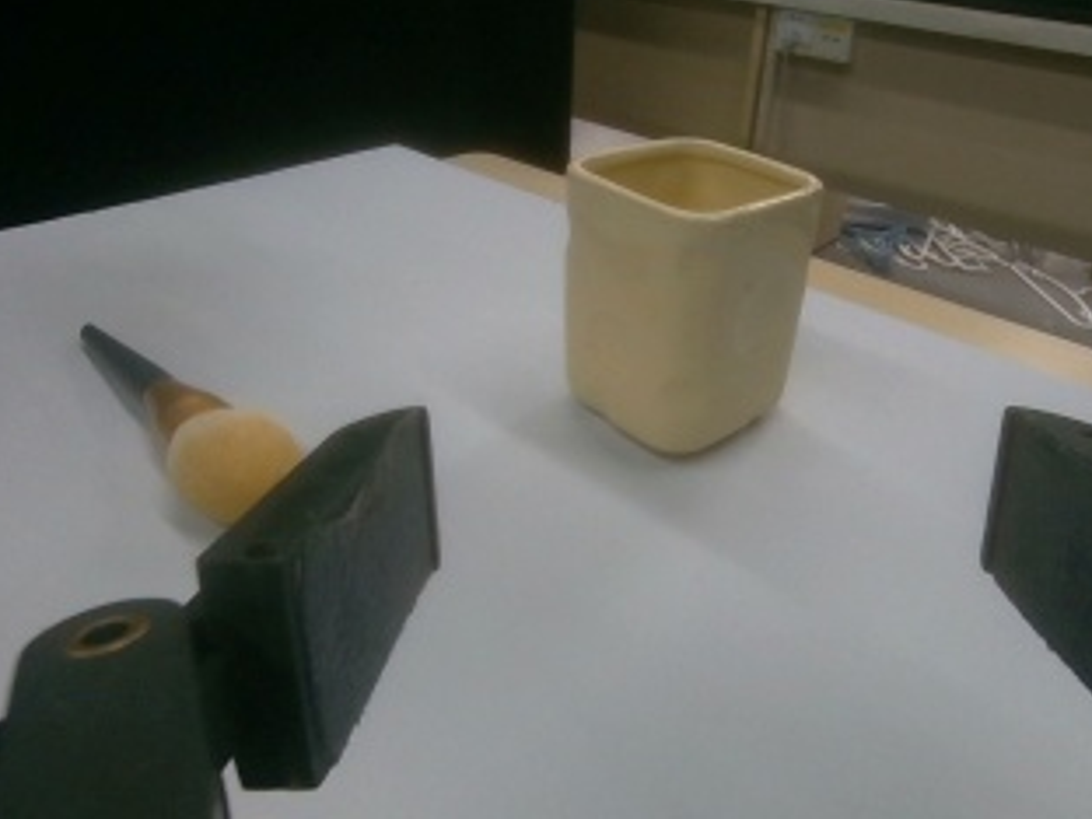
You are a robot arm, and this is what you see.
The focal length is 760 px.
The cup at (726, 253) is the target. Which way does the makeup brush at (229, 446) have to move in the image to reach it, right or left?
a: left b: right
Answer:
b
Toward the cup at (726, 253) in the image: is the makeup brush at (229, 446) moved up or down?
a: up b: down
Answer:
a
Is the cup at (726, 253) narrow enough for the jaws at an opening of 20 centimeters?
a: No b: Yes
Answer:
b
